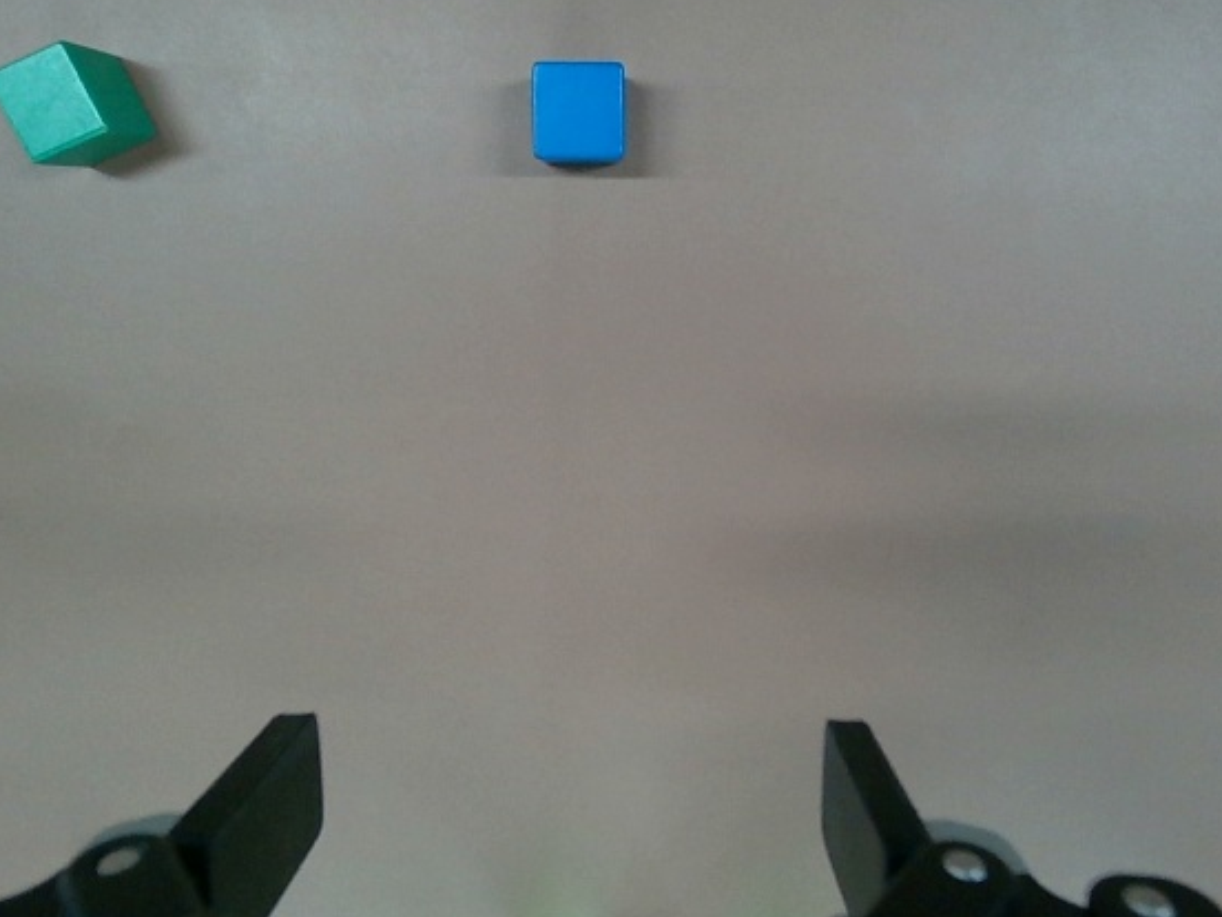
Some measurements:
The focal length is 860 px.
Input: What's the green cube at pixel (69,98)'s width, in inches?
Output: roughly 2.6in
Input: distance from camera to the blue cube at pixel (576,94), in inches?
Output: That's 17.8in.
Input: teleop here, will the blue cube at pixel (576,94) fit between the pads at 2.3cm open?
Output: no
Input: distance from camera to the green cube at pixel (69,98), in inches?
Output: I'd estimate 17.9in.
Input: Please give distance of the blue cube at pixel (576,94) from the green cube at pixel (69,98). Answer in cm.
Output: About 27.3cm, straight-line.
